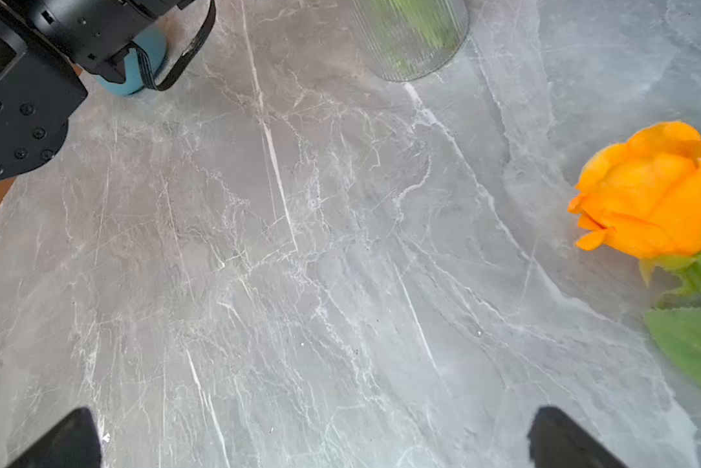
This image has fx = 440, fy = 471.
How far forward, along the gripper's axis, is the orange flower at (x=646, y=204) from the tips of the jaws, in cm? Around 10.8cm to go.
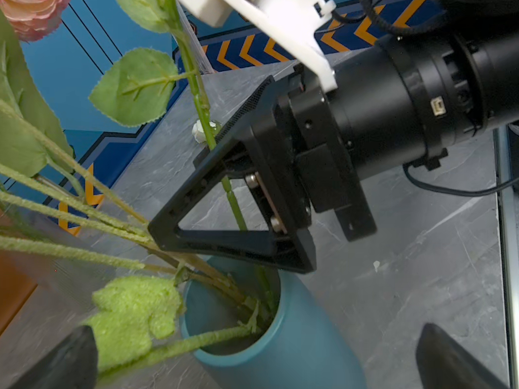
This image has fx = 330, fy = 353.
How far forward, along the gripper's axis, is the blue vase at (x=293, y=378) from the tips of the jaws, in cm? Around 5.9cm to go.
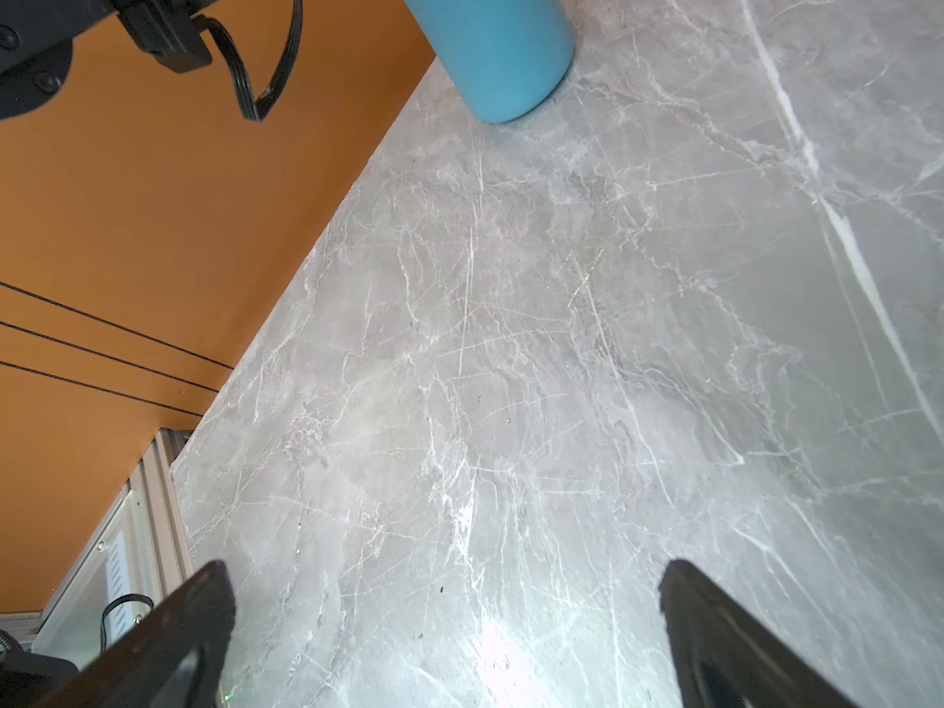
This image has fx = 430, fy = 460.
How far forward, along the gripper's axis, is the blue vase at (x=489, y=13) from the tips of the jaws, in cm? Around 29.3cm to go.
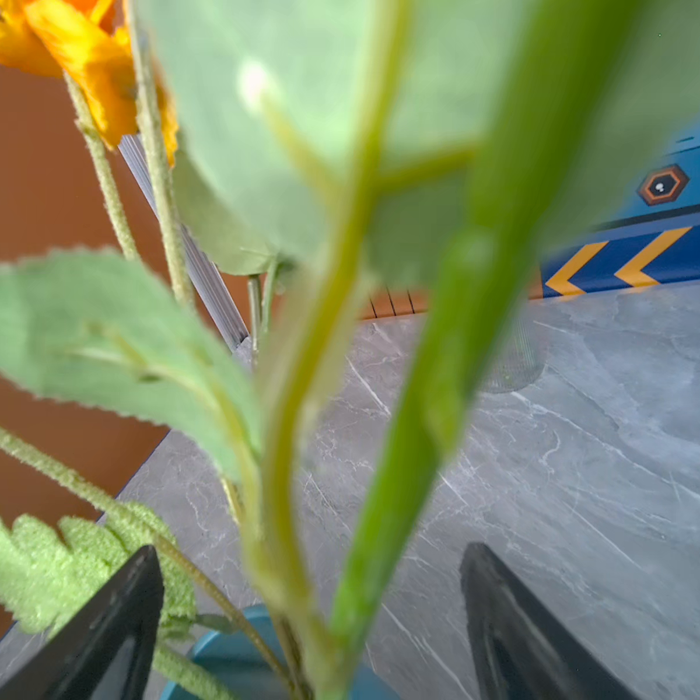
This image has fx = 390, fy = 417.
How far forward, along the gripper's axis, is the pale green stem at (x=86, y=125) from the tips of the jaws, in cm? Around 7.2cm to go.
